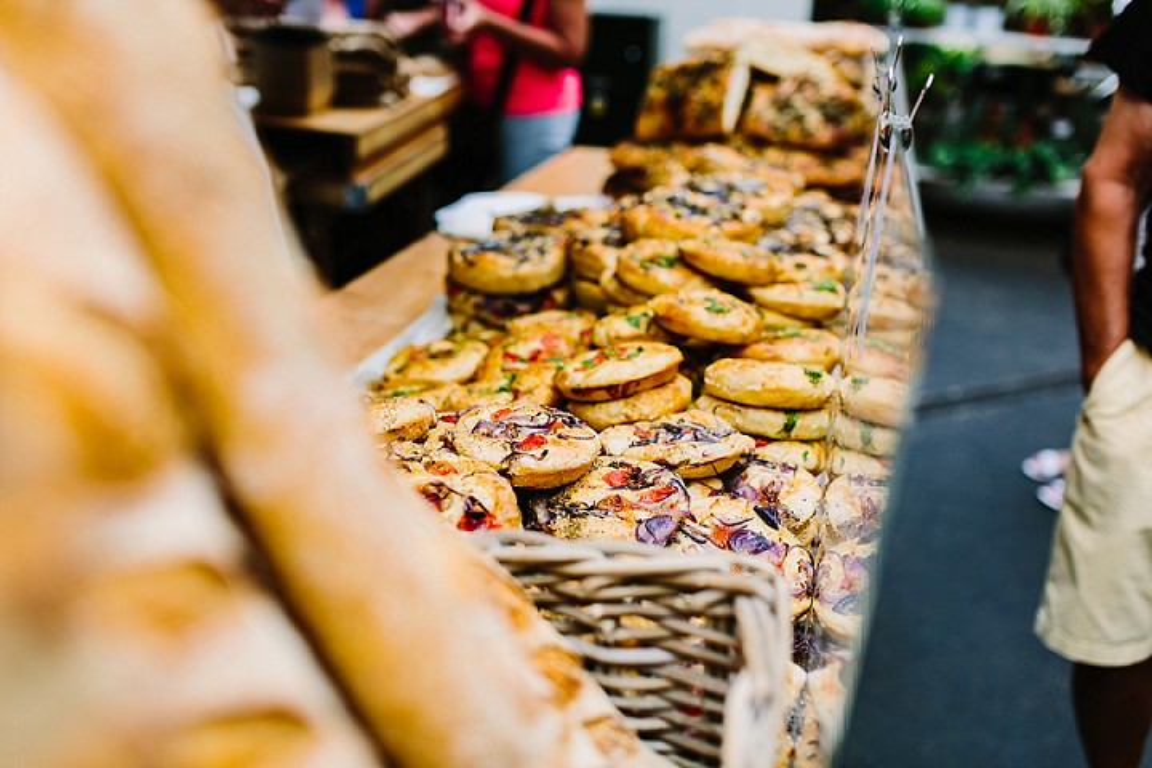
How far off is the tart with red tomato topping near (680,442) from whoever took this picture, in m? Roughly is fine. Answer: 1.3 m
